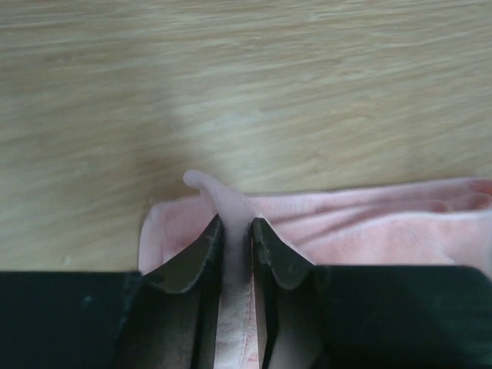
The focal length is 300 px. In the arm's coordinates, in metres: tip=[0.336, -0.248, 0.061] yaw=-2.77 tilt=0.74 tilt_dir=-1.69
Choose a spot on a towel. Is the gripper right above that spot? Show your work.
Towel: pixel (431, 222)
Spot straight below the gripper: (223, 209)
Error right in the image: about 0.190 m
Error up in the image: about -0.038 m
Image right, in the arm's axes = (cos(yaw), sin(yaw)) = (cos(-2.77), sin(-2.77)) = (-0.932, -0.363)
Image up, in the arm's axes = (-sin(yaw), cos(yaw)) = (0.363, -0.932)
Move = error right * image right + error up * image up = 0.190 * (-0.932, -0.363) + (-0.038) * (0.363, -0.932) = (-0.191, -0.034) m
Target = tip + move = (0.336, -0.248) + (-0.191, -0.034) = (0.145, -0.282) m
Length of the move = sqrt((-0.191)^2 + (-0.034)^2) = 0.194 m
Lined up (within 0.02 m)? 0.194 >= 0.02, so no
